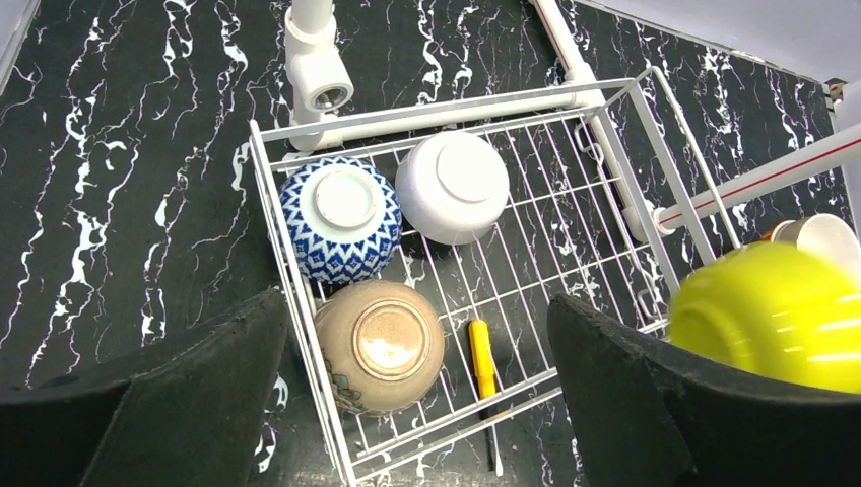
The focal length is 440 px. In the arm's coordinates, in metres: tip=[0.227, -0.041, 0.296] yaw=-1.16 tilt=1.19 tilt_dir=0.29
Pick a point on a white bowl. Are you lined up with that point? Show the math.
White bowl: pixel (453, 175)
Going straight down, the gripper lands at: (342, 341)
Error right in the image ≈ 0.088 m
Error up in the image ≈ 0.144 m
Image right, in the arm's axes = (cos(yaw), sin(yaw)) = (cos(-1.16), sin(-1.16)) = (0.399, -0.917)
Image up, in the arm's axes = (-sin(yaw), cos(yaw)) = (0.917, 0.399)
Move = error right * image right + error up * image up = 0.088 * (0.399, -0.917) + 0.144 * (0.917, 0.399) = (0.167, -0.023) m
Target = tip + move = (0.227, -0.041) + (0.167, -0.023) = (0.394, -0.064) m
Length of the move = sqrt(0.167^2 + (-0.023)^2) = 0.169 m
Lined up (within 0.02 m)? 0.169 >= 0.02, so no
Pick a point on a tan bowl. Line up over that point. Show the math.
Tan bowl: pixel (381, 337)
Going straight down, the gripper lands at: (342, 341)
Error right in the image ≈ 0.028 m
Error up in the image ≈ 0.003 m
Image right, in the arm's axes = (cos(yaw), sin(yaw)) = (cos(-1.16), sin(-1.16)) = (0.399, -0.917)
Image up, in the arm's axes = (-sin(yaw), cos(yaw)) = (0.917, 0.399)
Move = error right * image right + error up * image up = 0.028 * (0.399, -0.917) + 0.003 * (0.917, 0.399) = (0.014, -0.024) m
Target = tip + move = (0.227, -0.041) + (0.014, -0.024) = (0.241, -0.065) m
Length of the move = sqrt(0.014^2 + (-0.024)^2) = 0.028 m
Lined up before moving (within 0.02 m)? 0.028 >= 0.02, so no
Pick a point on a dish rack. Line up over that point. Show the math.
Dish rack: pixel (575, 259)
Going straight down, the gripper lands at: (342, 341)
Error right in the image ≈ 0.278 m
Error up in the image ≈ 0.110 m
Image right, in the arm's axes = (cos(yaw), sin(yaw)) = (cos(-1.16), sin(-1.16)) = (0.399, -0.917)
Image up, in the arm's axes = (-sin(yaw), cos(yaw)) = (0.917, 0.399)
Move = error right * image right + error up * image up = 0.278 * (0.399, -0.917) + 0.110 * (0.917, 0.399) = (0.212, -0.211) m
Target = tip + move = (0.227, -0.041) + (0.212, -0.211) = (0.439, -0.252) m
Length of the move = sqrt(0.212^2 + (-0.211)^2) = 0.299 m
Lined up before moving (within 0.02 m)? 0.299 >= 0.02, so no
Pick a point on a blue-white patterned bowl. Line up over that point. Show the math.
Blue-white patterned bowl: pixel (339, 200)
Going straight down, the gripper lands at: (342, 341)
Error right in the image ≈ -0.009 m
Error up in the image ≈ 0.107 m
Image right, in the arm's axes = (cos(yaw), sin(yaw)) = (cos(-1.16), sin(-1.16)) = (0.399, -0.917)
Image up, in the arm's axes = (-sin(yaw), cos(yaw)) = (0.917, 0.399)
Move = error right * image right + error up * image up = -0.009 * (0.399, -0.917) + 0.107 * (0.917, 0.399) = (0.095, 0.051) m
Target = tip + move = (0.227, -0.041) + (0.095, 0.051) = (0.322, 0.010) m
Length of the move = sqrt(0.095^2 + 0.051^2) = 0.108 m
Lined up before moving (within 0.02 m)? 0.108 >= 0.02, so no
